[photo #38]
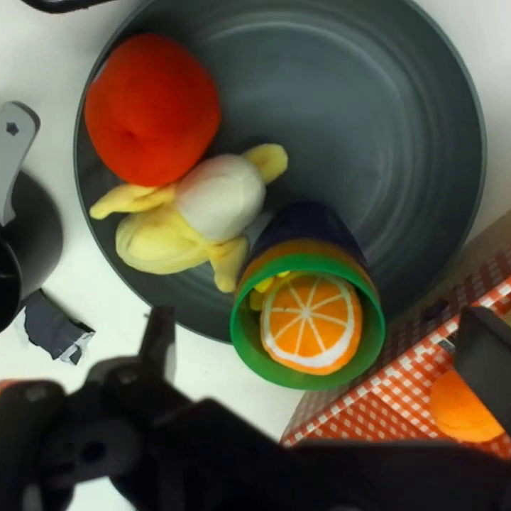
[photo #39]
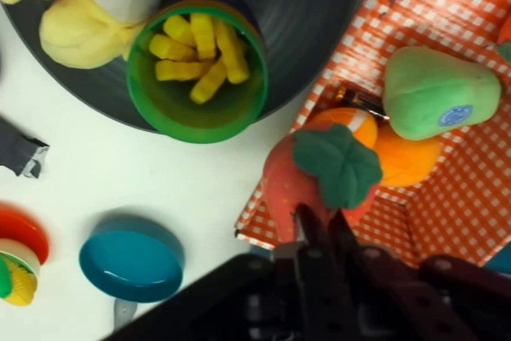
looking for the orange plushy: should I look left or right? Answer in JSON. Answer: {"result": "right"}
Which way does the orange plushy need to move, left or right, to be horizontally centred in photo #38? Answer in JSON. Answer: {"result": "right"}
